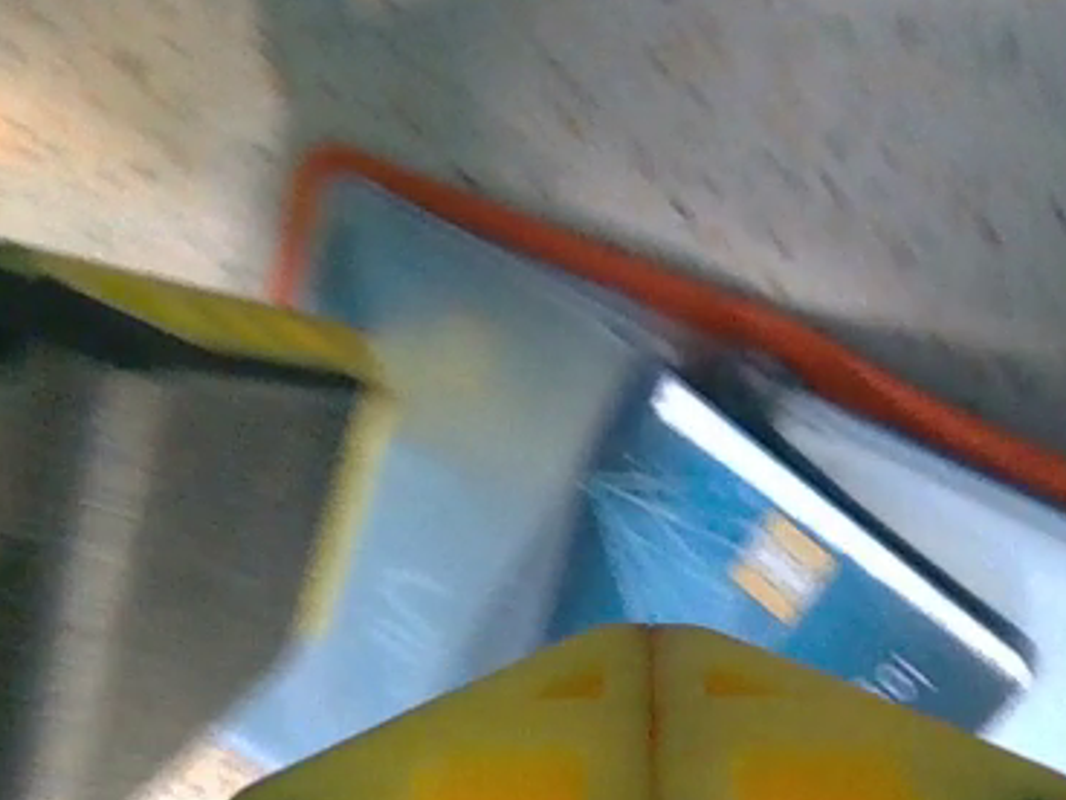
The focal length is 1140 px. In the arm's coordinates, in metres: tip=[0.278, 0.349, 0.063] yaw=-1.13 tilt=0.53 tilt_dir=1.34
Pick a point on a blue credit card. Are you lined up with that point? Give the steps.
Blue credit card: pixel (708, 526)
Where the gripper would land: (804, 517)
Offset right in the image ~ -0.011 m
Offset up in the image ~ -0.002 m
Image right, in the arm's axes = (cos(yaw), sin(yaw)) = (cos(-1.13), sin(-1.13)) = (0.427, -0.904)
Image up, in the arm's axes = (-sin(yaw), cos(yaw)) = (0.904, 0.427)
Move = offset right * image right + offset up * image up = -0.011 * (0.427, -0.904) + (-0.002) * (0.904, 0.427) = (-0.007, 0.009) m
Target = tip + move = (0.278, 0.349) + (-0.007, 0.009) = (0.271, 0.358) m
Length of the move = sqrt((-0.007)**2 + 0.009**2) = 0.011 m
Lined up (within 0.02 m)? 0.011 < 0.02, so yes
